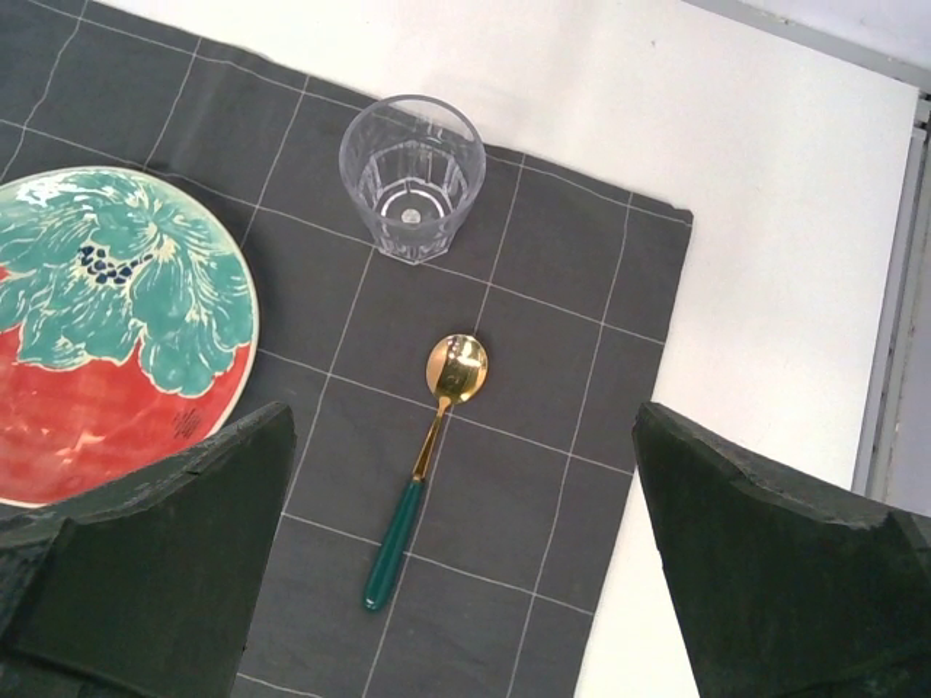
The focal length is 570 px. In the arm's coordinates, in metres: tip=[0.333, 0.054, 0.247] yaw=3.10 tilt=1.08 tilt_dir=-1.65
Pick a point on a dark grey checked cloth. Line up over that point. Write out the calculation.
Dark grey checked cloth: pixel (563, 262)
Going straight down, the gripper lands at: (437, 438)
Offset right in the image ≈ 0.091 m
Offset up in the image ≈ 0.129 m
Image right, in the arm's axes = (cos(yaw), sin(yaw)) = (cos(3.10), sin(3.10)) = (-0.999, 0.042)
Image up, in the arm's axes = (-sin(yaw), cos(yaw)) = (-0.042, -0.999)
Move = offset right × image right + offset up × image up = 0.091 × (-0.999, 0.042) + 0.129 × (-0.042, -0.999) = (-0.096, -0.125) m
Goal = tip + move = (0.333, 0.054) + (-0.096, -0.125) = (0.237, -0.071) m
Length of the move = √((-0.096)² + (-0.125)²) = 0.158 m
Lined up before the move (within 0.02 m)? 0.158 ≥ 0.02, so no
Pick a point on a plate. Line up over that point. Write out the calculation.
Plate: pixel (131, 309)
Going straight down, the gripper lands at: (437, 438)
Offset right in the image ≈ -0.204 m
Offset up in the image ≈ 0.083 m
Image right, in the arm's axes = (cos(yaw), sin(yaw)) = (cos(3.10), sin(3.10)) = (-0.999, 0.042)
Image up, in the arm's axes = (-sin(yaw), cos(yaw)) = (-0.042, -0.999)
Move = offset right × image right + offset up × image up = -0.204 × (-0.999, 0.042) + 0.083 × (-0.042, -0.999) = (0.200, -0.091) m
Goal = tip + move = (0.333, 0.054) + (0.200, -0.091) = (0.533, -0.037) m
Length of the move = √(0.200² + (-0.091)²) = 0.220 m
Lined up before the move (within 0.02 m)? 0.220 ≥ 0.02, so no
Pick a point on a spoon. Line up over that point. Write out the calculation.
Spoon: pixel (457, 364)
Going straight down, the gripper lands at: (437, 438)
Offset right in the image ≈ 0.012 m
Offset up in the image ≈ 0.049 m
Image right, in the arm's axes = (cos(yaw), sin(yaw)) = (cos(3.10), sin(3.10)) = (-0.999, 0.042)
Image up, in the arm's axes = (-sin(yaw), cos(yaw)) = (-0.042, -0.999)
Move = offset right × image right + offset up × image up = 0.012 × (-0.999, 0.042) + 0.049 × (-0.042, -0.999) = (-0.014, -0.048) m
Goal = tip + move = (0.333, 0.054) + (-0.014, -0.048) = (0.319, 0.006) m
Length of the move = √((-0.014)² + (-0.048)²) = 0.050 m
Lined up before the move (within 0.02 m)? 0.050 ≥ 0.02, so no
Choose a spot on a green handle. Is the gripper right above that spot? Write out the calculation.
Green handle: pixel (386, 567)
Going straight down, the gripper lands at: (437, 438)
Offset right in the image ≈ -0.032 m
Offset up in the image ≈ -0.081 m
Image right, in the arm's axes = (cos(yaw), sin(yaw)) = (cos(3.10), sin(3.10)) = (-0.999, 0.042)
Image up, in the arm's axes = (-sin(yaw), cos(yaw)) = (-0.042, -0.999)
Move = offset right × image right + offset up × image up = -0.032 × (-0.999, 0.042) + (-0.081) × (-0.042, -0.999) = (0.035, 0.080) m
Goal = tip + move = (0.333, 0.054) + (0.035, 0.080) = (0.368, 0.134) m
Length of the move = √(0.035² + 0.080²) = 0.087 m
Lined up (within 0.02 m)? 0.087 ≥ 0.02, so no
